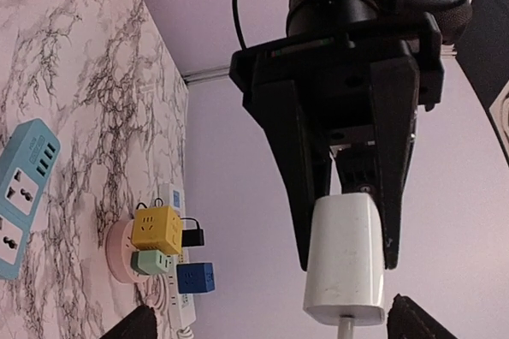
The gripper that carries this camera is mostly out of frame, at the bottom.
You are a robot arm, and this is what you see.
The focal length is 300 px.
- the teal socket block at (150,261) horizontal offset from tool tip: Left 16 cm.
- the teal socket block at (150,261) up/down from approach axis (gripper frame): Down 19 cm.
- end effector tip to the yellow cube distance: 36 cm.
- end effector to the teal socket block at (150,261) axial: 23 cm.
